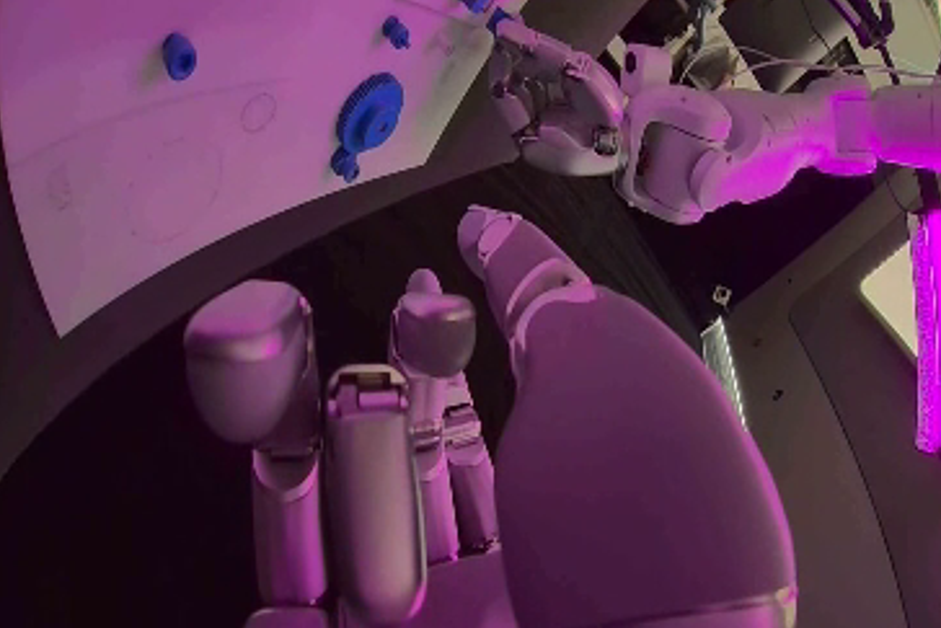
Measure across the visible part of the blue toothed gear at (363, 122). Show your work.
Physical span ≈ 7.5 cm
Edges: (331, 162), (396, 81)
Span in pixels = sqrt((396 - 331)^2 + (162 - 81)^2) = 104 px
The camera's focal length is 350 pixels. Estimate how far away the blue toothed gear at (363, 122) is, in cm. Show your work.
Distance from the camera = focal length * physical span / span in pixels = 350 * 7.5 / 104 = 25.2 cm
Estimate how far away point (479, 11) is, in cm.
22.0
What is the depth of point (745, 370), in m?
2.01
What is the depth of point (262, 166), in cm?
18.8
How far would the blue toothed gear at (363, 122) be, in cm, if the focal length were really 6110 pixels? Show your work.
Distance from the camera = focal length * physical span / span in pixels = 6110 * 7.5 / 104 = 440.6 cm
